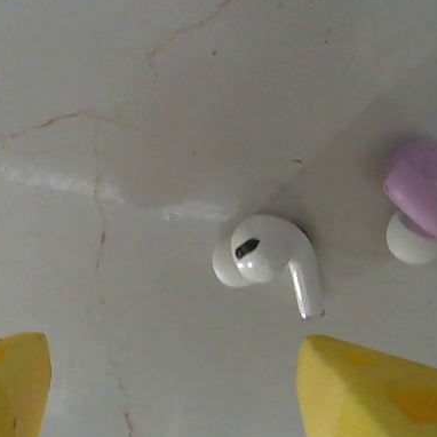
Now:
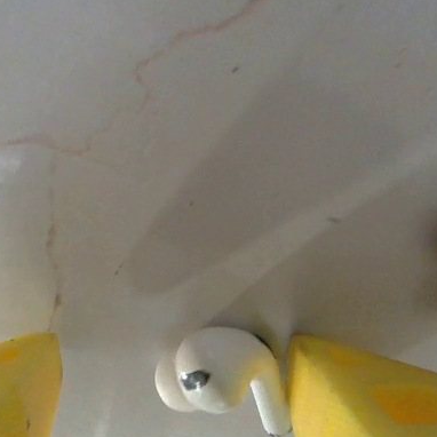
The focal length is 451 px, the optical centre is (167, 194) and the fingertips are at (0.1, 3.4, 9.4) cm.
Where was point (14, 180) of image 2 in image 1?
[70, 143]
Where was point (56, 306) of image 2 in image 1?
[103, 241]
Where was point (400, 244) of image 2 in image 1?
[349, 176]
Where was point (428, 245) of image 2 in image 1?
[370, 175]
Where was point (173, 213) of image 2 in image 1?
[181, 161]
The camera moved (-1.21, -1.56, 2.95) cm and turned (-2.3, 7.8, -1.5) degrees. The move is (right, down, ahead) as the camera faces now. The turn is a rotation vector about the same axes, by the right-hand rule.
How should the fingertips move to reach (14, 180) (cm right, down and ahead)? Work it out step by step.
Same point in image 1: (70, 143)
Lens distortion: small
Corrected for the turn = (70, 143) rotated by (2.3, -7.8, 1.5) degrees = (4, 119)
Parallax in y = 119 - 180 = -61 px
Pixels from centre = 119 - 194 = -75 px
Depth = (focal length * move down - pixels from centre * move ahead) / parallax = (451 * (-1.56) - (-75) * 2.95) / (-61) = (-703.56 - (-221.25)) / (-61) = -482.31 / (-61) = 7.9 cm
Right of the camera = (x - centre x) * depth / focal length = (14 - 167) * 7.9 / 451 = -2.7 cm
Down from the camera = (y - centre y) * depth / focal length = (180 - 194) * 7.9 / 451 = -0.2 cm
Offset = (right, down, depth) - fingertips = (-2.7, -0.2, 7.9) - (0.1, 3.4, 9.4) = (-2.8, -3.6, -1.5) cm
Between the fingers? no
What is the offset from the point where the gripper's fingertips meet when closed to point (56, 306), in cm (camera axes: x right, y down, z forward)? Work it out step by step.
Same point in image 1: (103, 241)
Lens distortion: small
Corrected for the turn = (103, 241) rotated by (2.3, -7.8, 1.5) degrees = (38, 221)
Parallax in y = 221 - 306 = -85 px
Pixels from centre = 221 - 194 = 27 px
Depth = (focal length * move down - pixels from centre * move ahead) / parallax = (451 * (-1.56) - 27 * 2.95) / (-85) = (-703.56 - 79.65) / (-85) = -783.21 / (-85) = 9.2 cm
Right of the camera = (x - centre x) * depth / focal length = (56 - 167) * 9.2 / 451 = -2.3 cm
Down from the camera = (y - centre y) * depth / focal length = (306 - 194) * 9.2 / 451 = 2.3 cm
Offset = (right, down, depth) - fingertips = (-2.3, 2.3, 9.2) - (0.1, 3.4, 9.4) = (-2.4, -1.1, -0.2) cm
Between the fingers? maybe
